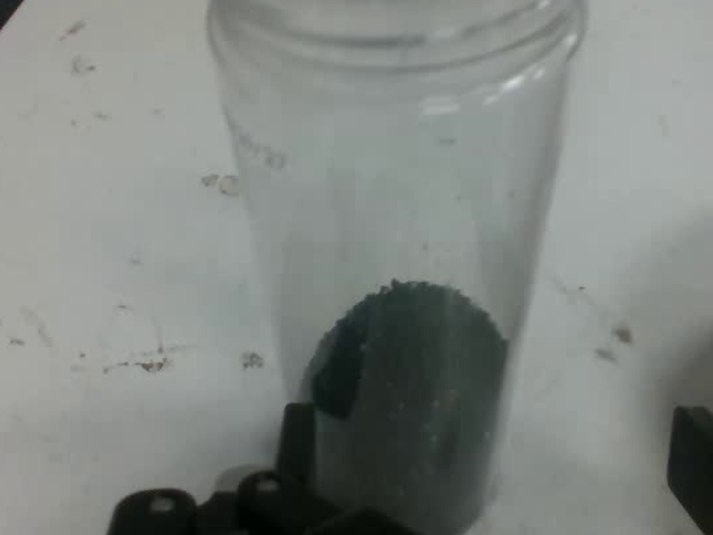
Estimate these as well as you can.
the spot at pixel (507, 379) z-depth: 27.1 cm
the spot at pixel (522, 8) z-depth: 41.8 cm
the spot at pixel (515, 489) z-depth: 24.4 cm
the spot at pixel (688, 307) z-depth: 28.7 cm
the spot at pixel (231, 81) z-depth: 39.3 cm
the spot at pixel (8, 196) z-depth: 34.6 cm
